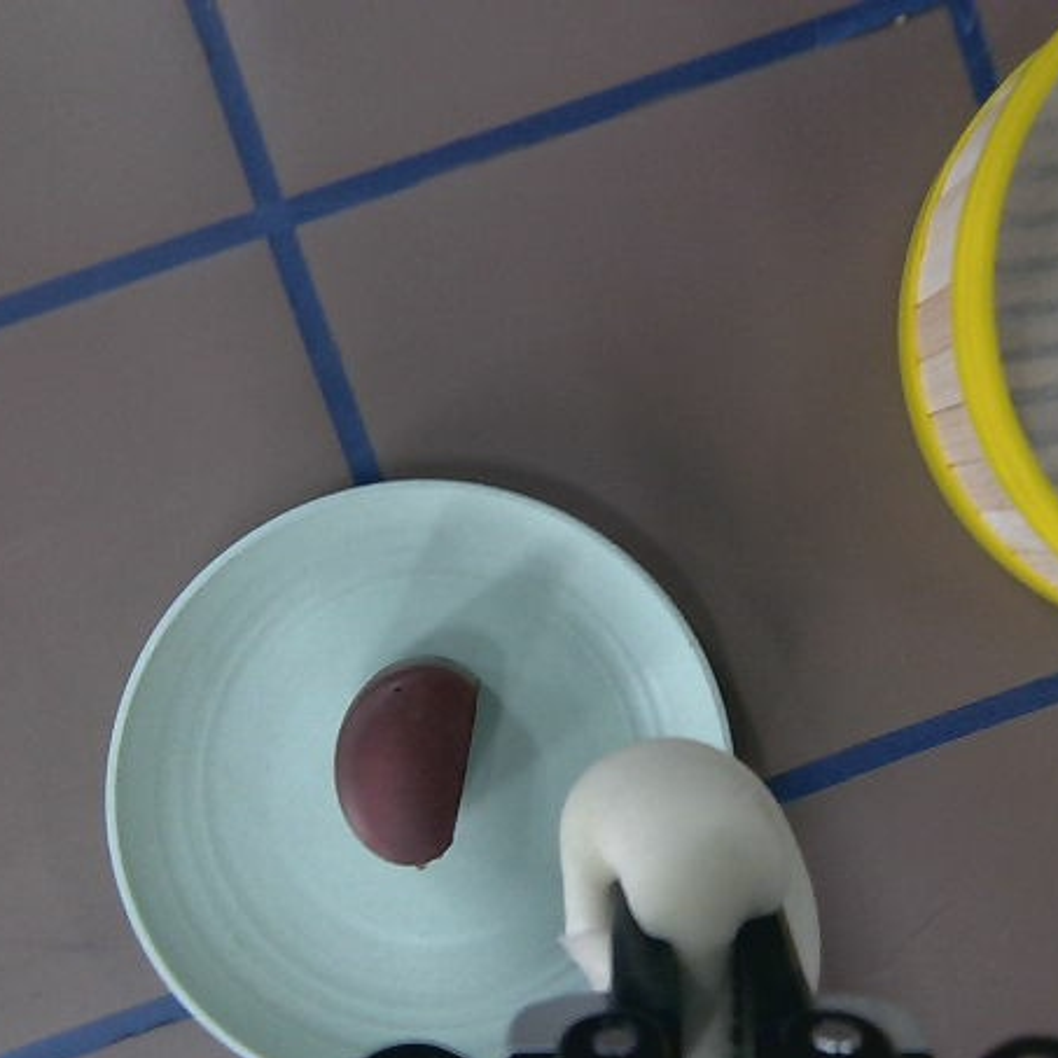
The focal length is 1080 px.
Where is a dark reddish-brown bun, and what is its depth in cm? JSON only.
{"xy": [409, 757], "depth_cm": 32.6}
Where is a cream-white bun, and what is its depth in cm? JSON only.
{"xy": [678, 853], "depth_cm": 15.2}
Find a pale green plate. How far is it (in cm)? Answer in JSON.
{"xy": [232, 888], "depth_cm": 35.9}
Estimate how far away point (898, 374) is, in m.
0.368
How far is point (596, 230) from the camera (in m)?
0.365
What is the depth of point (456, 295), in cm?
36.4
